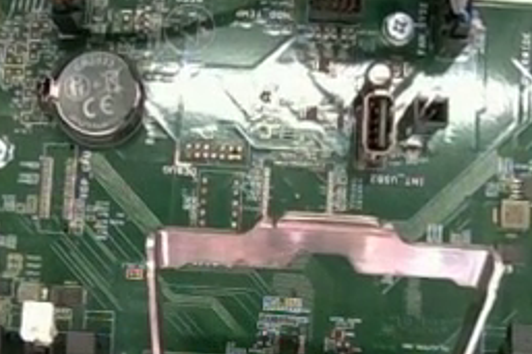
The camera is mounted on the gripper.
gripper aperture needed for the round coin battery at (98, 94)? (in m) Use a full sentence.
The breadth of the round coin battery at (98, 94) is about 0.021 m.

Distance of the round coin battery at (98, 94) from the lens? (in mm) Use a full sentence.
From where the picture was taken, the round coin battery at (98, 94) is about 191 mm away.

